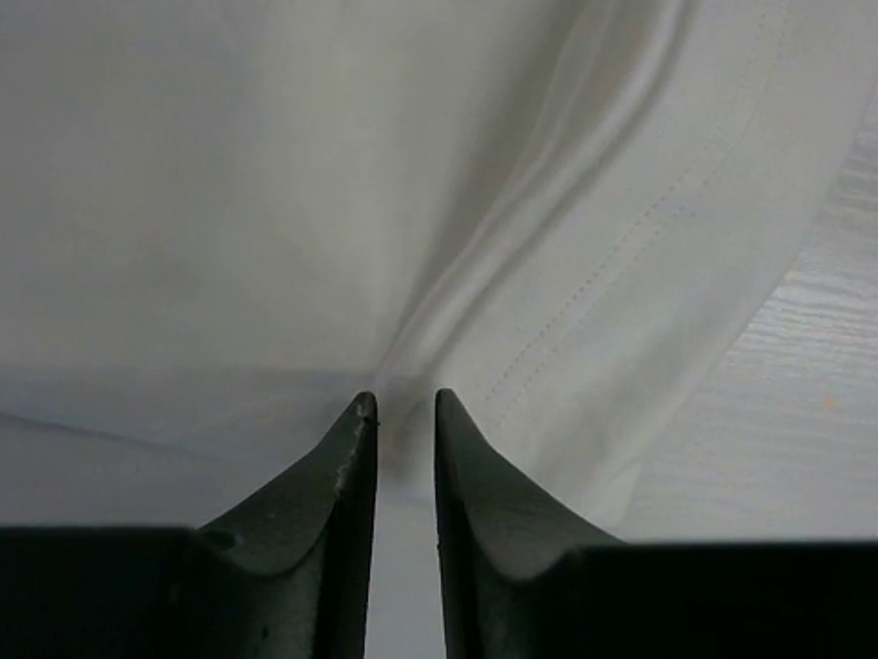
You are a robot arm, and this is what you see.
The Euclidean distance from the gripper fingertips to the white cloth near 180,151 is 6.6 cm.
